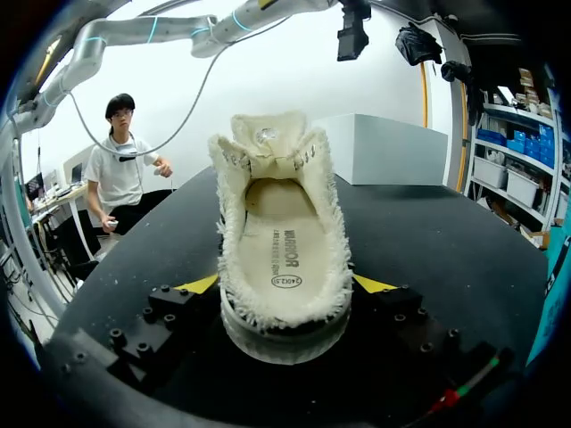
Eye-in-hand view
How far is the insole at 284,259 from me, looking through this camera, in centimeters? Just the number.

12.0

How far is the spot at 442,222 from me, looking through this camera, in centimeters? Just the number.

20.2

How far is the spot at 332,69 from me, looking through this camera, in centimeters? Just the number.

103.1

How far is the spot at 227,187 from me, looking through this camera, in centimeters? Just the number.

11.7

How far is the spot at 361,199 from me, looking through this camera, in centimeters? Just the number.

28.5

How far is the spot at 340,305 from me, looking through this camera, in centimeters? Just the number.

7.3

